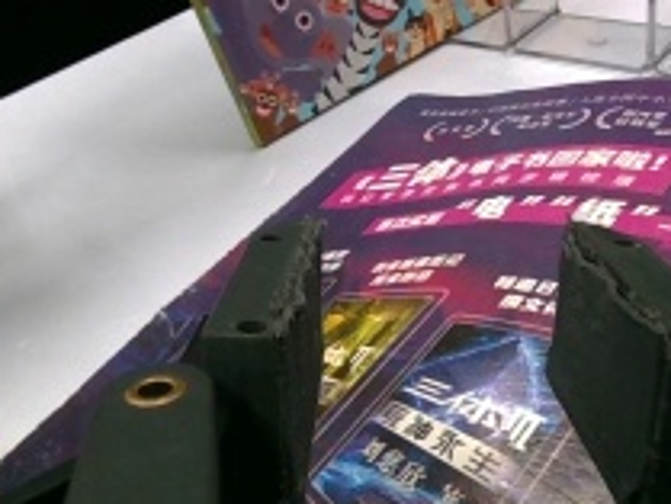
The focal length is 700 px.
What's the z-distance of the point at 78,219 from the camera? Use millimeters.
About 345 mm.
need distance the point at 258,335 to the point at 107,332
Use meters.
They're about 0.214 m apart.
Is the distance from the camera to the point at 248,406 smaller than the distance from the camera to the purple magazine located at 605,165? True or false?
true
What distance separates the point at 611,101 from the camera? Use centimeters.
Close to 23.3 cm.
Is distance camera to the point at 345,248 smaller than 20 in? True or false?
true
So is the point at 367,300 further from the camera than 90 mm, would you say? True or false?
true
